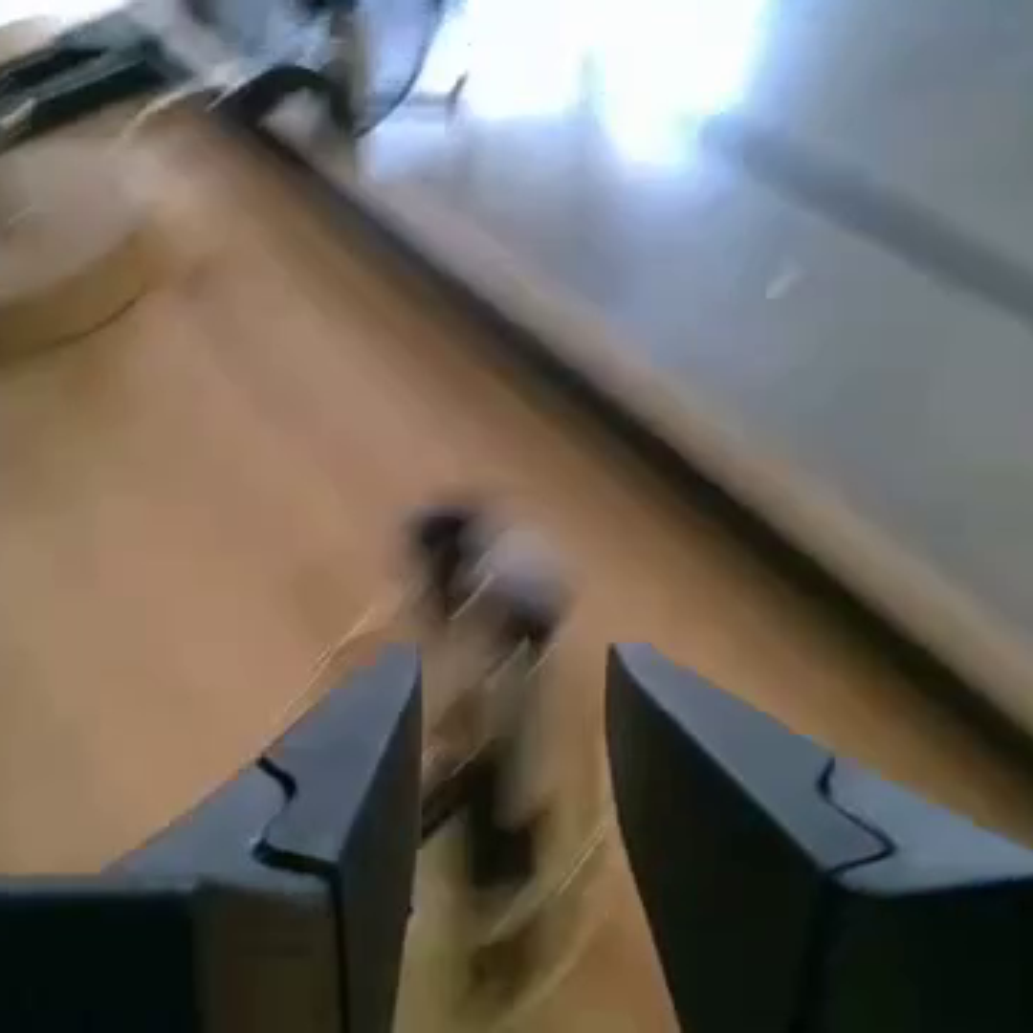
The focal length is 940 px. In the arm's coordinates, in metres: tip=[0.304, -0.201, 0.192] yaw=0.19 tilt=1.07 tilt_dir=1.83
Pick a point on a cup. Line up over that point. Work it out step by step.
Cup: at (480, 678)
Going straight down, the gripper lands: below the picture
Gap right in the picture: about -0.011 m
Gap up in the picture: about 0.052 m
Picture right, in the arm's axes = (cos(yaw), sin(yaw)) = (cos(0.19), sin(0.19)) = (0.982, 0.189)
Picture up, in the arm's axes = (-sin(yaw), cos(yaw)) = (-0.189, 0.982)
Move = gap right * picture right + gap up * picture up = -0.011 * (0.982, 0.189) + 0.052 * (-0.189, 0.982) = (-0.021, 0.049) m
New position = tip + move = (0.304, -0.201) + (-0.021, 0.049) = (0.283, -0.152) m
Length of the move = sqrt((-0.021)^2 + 0.049^2) = 0.053 m
Lined up before the move (within 0.02 m)? 0.053 >= 0.02, so no
